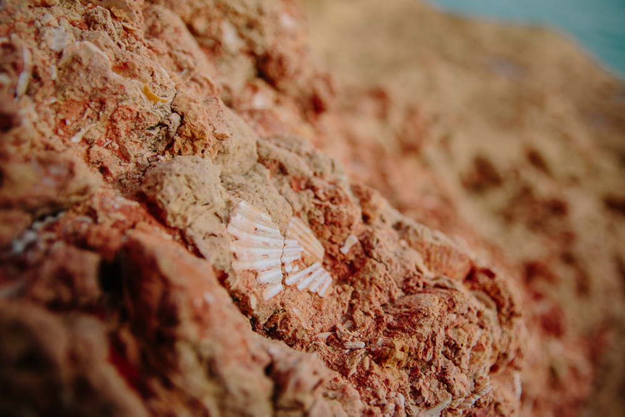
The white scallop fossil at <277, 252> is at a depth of fourteen centimetres.
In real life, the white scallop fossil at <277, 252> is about five centimetres long.
